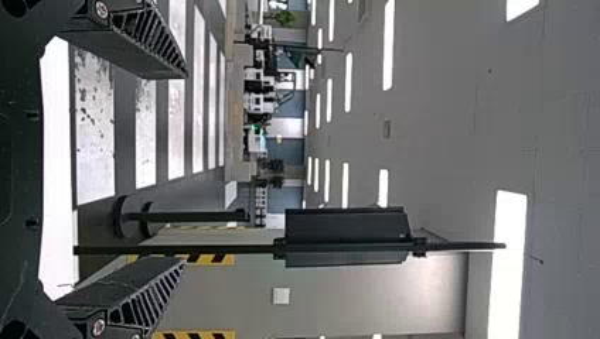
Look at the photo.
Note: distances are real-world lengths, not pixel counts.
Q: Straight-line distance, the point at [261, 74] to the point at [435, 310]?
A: 8.0 m
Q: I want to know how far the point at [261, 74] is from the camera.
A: 9.1 m
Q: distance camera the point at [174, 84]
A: 3.3 m
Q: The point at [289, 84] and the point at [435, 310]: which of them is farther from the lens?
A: The point at [289, 84]
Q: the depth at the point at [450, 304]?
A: 2.5 m
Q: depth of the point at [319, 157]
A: 10.2 m
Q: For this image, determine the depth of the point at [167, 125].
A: 3.1 m
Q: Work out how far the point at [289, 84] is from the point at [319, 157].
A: 4.5 m
